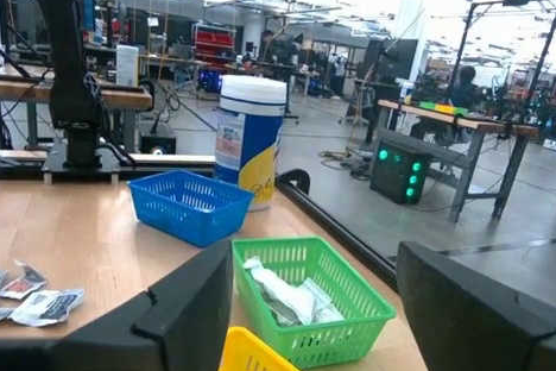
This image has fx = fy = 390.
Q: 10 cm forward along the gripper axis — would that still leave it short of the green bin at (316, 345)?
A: yes
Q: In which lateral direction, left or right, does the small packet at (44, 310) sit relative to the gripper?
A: left
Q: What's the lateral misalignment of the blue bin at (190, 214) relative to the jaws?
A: 12.3 cm left
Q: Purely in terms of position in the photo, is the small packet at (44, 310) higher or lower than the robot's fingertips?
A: lower
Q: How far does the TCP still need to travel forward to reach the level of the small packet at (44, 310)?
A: around 20.5 cm
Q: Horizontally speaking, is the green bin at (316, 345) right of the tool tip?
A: yes
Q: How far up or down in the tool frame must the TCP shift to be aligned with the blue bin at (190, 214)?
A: 14.3 cm down
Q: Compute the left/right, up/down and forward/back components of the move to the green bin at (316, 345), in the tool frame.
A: 2.6 cm right, 18.2 cm down, 17.5 cm forward
